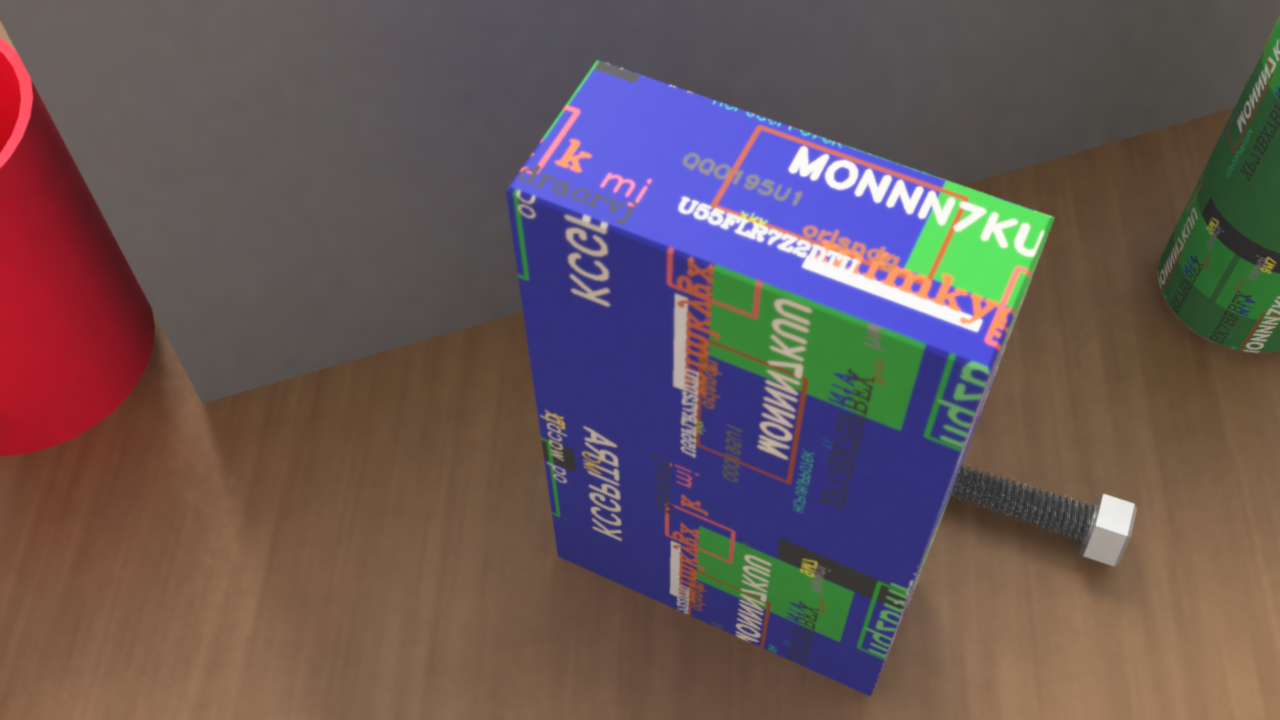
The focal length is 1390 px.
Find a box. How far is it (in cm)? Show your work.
Pixel: (756, 360)
Edge pixels: (520, 291), (964, 457)
Span in the image = √((964 − 520)² + (457 − 291)²) = 474 px
True span ≈ 9.8 cm
Depth = focal length × true span / span in the image = 1390 × 9.8 / 474 = 28.7 cm
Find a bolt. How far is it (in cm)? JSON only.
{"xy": [1055, 512], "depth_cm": 40.0}
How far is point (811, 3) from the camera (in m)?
0.386
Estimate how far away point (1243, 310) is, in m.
0.425
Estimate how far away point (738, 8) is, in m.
0.378
